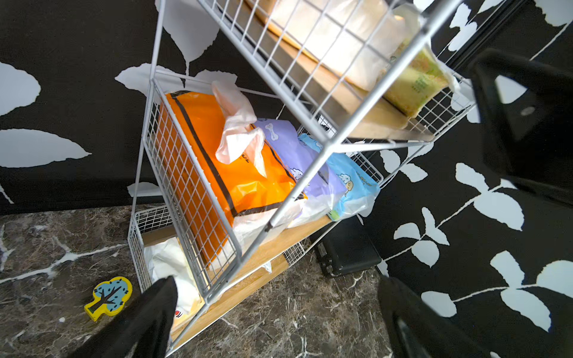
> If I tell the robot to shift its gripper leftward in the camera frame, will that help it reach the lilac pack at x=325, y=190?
no
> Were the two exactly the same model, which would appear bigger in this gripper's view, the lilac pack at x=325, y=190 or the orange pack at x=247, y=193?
the orange pack
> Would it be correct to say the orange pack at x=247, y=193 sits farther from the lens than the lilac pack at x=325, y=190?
no
